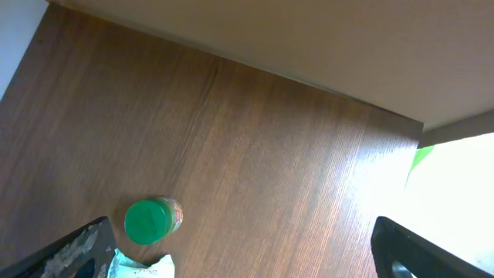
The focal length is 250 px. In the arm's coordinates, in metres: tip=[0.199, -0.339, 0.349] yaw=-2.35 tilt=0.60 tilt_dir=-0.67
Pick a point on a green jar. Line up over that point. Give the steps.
Green jar: pixel (155, 215)
Spot straight below the gripper: (260, 192)
Offset right in the picture ≈ -0.155 m
Offset up in the picture ≈ -0.032 m
Picture right, in the arm's axes = (cos(yaw), sin(yaw)) = (cos(-2.35), sin(-2.35)) = (-0.703, -0.711)
Picture up, in the arm's axes = (-sin(yaw), cos(yaw)) = (0.711, -0.703)
Move = offset right × picture right + offset up × picture up = -0.155 × (-0.703, -0.711) + (-0.032) × (0.711, -0.703) = (0.086, 0.133) m
Target = tip + move = (0.199, -0.339) + (0.086, 0.133) = (0.285, -0.206) m
Distance to move = √(0.086² + 0.133²) = 0.158 m
Lined up already (within 0.02 m)? 0.158 ≥ 0.02, so no
